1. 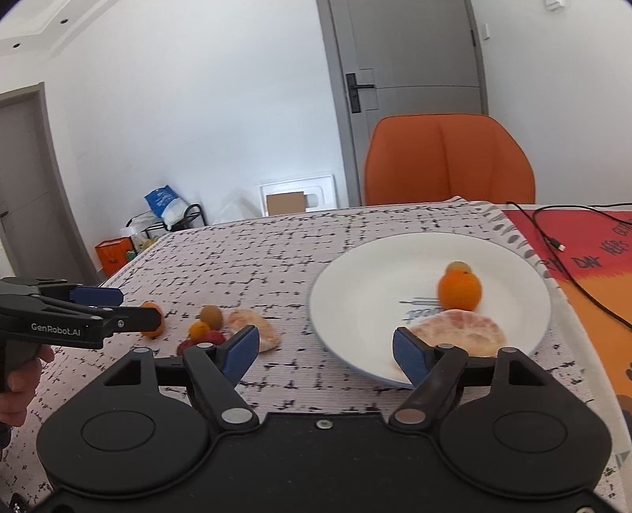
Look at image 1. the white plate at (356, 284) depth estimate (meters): 0.283
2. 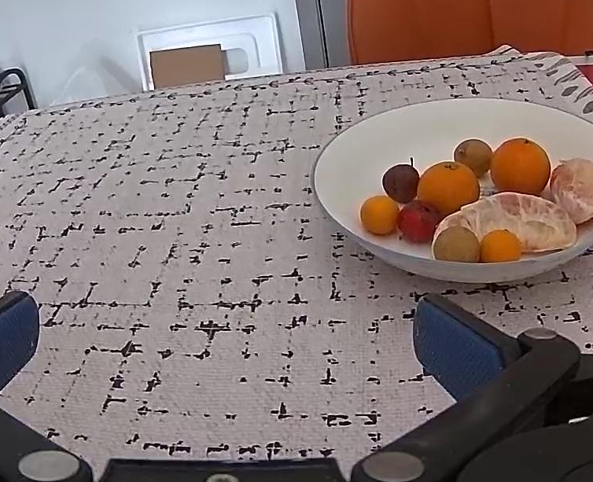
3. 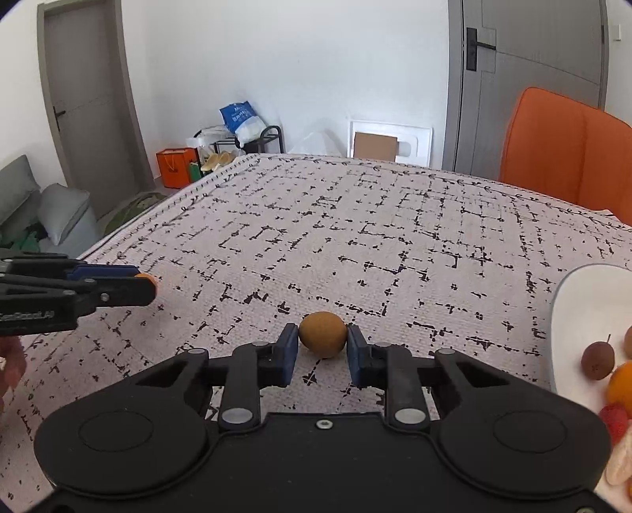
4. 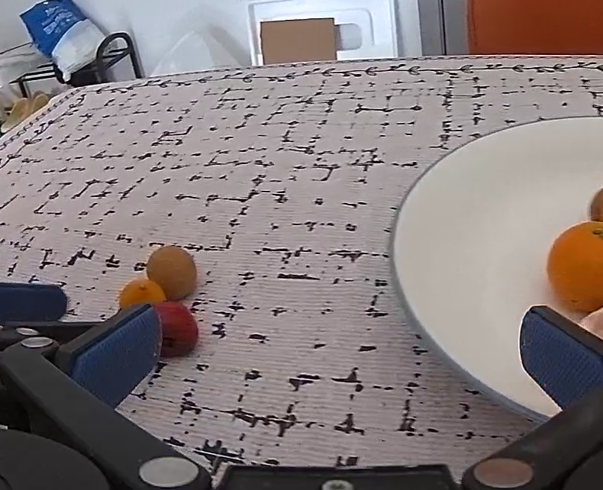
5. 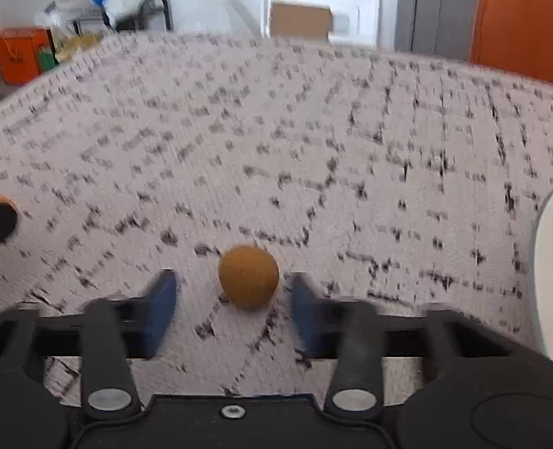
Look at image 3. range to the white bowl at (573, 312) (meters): 0.137
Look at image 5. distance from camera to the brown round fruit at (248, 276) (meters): 0.165
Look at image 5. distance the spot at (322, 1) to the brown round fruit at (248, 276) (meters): 1.547
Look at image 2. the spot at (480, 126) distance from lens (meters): 0.415
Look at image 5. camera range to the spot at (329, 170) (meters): 0.238
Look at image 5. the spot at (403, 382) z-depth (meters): 0.134
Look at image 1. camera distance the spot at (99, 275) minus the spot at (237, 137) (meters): 0.556
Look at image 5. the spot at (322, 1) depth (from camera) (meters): 1.431
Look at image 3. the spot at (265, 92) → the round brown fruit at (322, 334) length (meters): 1.890
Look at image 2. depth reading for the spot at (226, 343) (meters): 0.304
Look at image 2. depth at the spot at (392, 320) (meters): 0.303
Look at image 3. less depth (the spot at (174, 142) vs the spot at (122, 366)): spot at (122, 366)
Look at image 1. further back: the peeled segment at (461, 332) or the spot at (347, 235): spot at (347, 235)
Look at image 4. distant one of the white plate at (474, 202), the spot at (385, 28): spot at (385, 28)
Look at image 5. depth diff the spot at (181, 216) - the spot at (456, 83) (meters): -0.122
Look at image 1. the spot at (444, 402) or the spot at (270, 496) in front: spot at (270, 496)
